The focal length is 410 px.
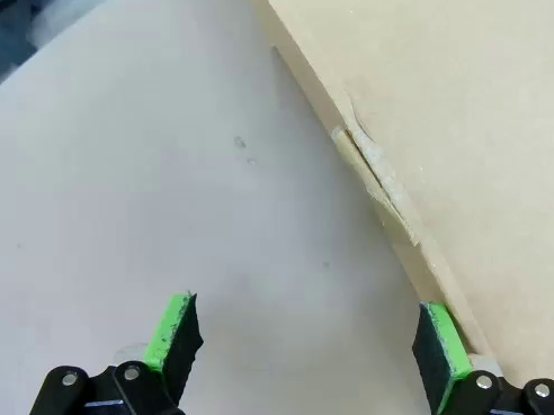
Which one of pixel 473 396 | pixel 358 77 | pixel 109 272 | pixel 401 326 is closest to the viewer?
pixel 473 396

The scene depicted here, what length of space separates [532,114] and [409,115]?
4.9 cm

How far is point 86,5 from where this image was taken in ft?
4.46

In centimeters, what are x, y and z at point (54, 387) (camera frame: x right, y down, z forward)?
(-5.6, 4.5, 8.6)

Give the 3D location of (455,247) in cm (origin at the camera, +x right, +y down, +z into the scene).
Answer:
(6.3, 1.4, 13.5)

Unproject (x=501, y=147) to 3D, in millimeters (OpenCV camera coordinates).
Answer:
(82, -22, 134)

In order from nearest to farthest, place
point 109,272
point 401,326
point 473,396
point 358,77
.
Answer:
point 473,396 → point 358,77 → point 401,326 → point 109,272

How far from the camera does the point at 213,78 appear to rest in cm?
26.0

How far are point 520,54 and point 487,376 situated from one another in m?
0.12

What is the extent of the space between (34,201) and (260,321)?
0.19 m

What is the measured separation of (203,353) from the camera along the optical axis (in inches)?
9.61

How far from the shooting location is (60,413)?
7.7 cm

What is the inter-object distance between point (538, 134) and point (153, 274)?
22.8 cm

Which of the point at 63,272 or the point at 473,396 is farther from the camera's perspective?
the point at 63,272

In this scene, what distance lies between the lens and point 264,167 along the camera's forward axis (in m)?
0.25

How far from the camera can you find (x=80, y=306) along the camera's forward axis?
10.29 inches

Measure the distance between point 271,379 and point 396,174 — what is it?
0.516ft

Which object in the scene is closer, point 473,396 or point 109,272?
point 473,396

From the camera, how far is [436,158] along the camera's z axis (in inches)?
5.47

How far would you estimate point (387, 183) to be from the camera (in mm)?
142

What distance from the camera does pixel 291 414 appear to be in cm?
23.2

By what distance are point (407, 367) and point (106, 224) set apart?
0.706 feet
